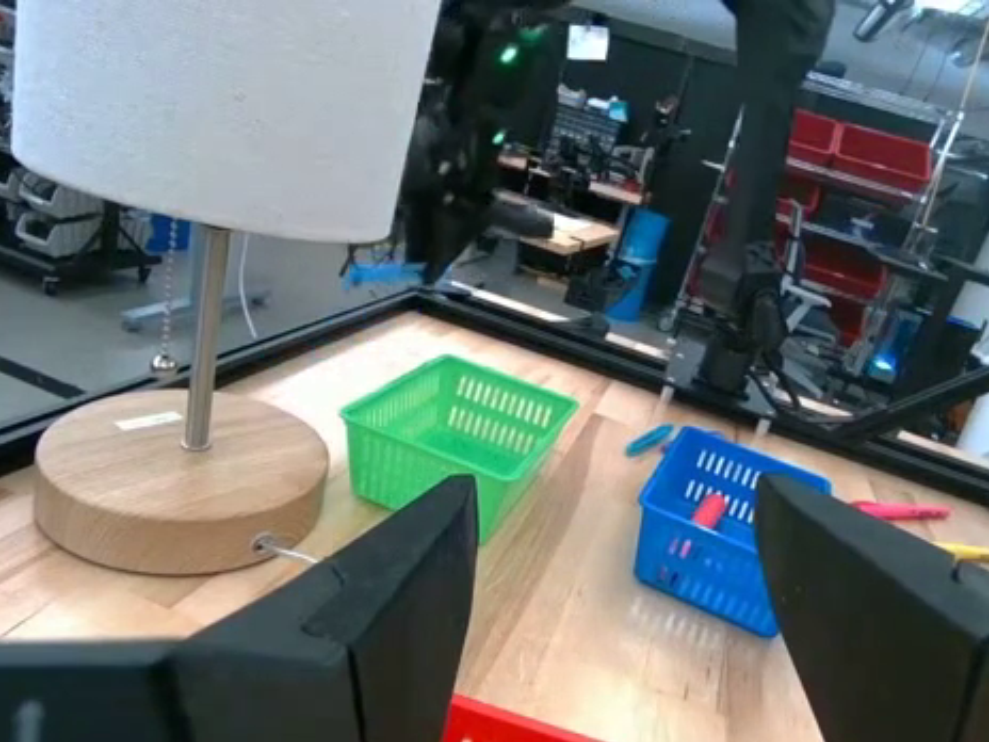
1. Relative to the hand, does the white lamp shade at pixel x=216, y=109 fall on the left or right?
left
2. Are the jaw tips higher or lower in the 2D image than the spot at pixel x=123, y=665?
higher
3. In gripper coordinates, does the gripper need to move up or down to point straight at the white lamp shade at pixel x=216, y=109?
up
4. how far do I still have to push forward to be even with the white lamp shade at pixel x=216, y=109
185 millimetres
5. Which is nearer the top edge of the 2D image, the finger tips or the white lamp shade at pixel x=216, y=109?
the white lamp shade at pixel x=216, y=109
